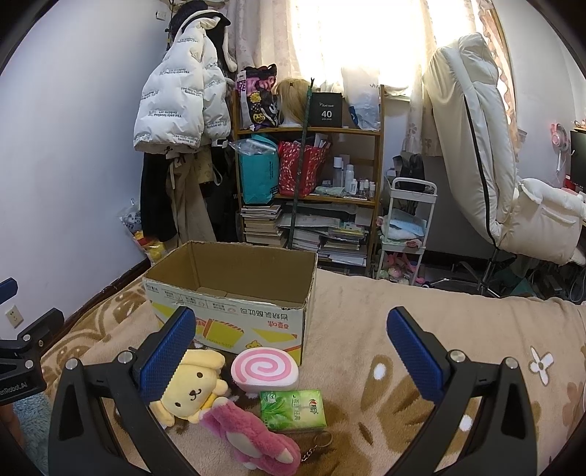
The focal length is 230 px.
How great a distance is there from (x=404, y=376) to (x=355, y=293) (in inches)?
8.17

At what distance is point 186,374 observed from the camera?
196 millimetres

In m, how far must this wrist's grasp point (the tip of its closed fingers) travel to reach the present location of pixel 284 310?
0.12

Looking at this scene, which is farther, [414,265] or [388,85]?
[414,265]

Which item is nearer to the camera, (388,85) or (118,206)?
(388,85)

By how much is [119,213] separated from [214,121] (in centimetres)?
71.9

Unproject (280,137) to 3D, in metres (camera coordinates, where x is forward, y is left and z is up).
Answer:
(0.991, 0.055, 0.500)

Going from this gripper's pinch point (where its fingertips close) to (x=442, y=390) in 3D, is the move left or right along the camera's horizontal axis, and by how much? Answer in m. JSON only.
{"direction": "right", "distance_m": 0.049}

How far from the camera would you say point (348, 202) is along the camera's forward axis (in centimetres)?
101.5

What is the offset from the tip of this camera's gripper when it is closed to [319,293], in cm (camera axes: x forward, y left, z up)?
(32.0, -5.5, -6.5)

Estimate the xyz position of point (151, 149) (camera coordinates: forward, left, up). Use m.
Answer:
(0.711, 0.555, 0.371)

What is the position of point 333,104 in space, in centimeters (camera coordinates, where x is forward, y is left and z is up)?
(84.7, -18.0, 60.6)

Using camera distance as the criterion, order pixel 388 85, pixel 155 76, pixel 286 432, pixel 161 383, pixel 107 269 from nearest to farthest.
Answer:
pixel 161 383, pixel 286 432, pixel 155 76, pixel 388 85, pixel 107 269

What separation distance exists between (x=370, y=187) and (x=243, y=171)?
23.97 inches

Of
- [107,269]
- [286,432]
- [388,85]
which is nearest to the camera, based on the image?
[286,432]

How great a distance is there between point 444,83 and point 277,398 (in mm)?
987

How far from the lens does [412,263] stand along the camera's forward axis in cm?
119.2

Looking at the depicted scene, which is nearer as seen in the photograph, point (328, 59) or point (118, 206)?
point (328, 59)

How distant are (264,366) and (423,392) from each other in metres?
0.22

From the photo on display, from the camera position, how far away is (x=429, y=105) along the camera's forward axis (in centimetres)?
81.4

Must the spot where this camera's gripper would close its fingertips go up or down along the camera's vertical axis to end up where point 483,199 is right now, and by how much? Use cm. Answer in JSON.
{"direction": "up", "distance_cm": 18.0}

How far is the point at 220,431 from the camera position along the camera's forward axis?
0.544 ft

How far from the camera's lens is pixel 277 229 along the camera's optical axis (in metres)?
1.15

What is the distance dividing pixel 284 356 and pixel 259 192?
895 millimetres

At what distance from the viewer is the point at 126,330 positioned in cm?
31.9

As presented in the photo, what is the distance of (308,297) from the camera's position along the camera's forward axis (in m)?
0.26

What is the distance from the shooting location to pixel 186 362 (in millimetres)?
208
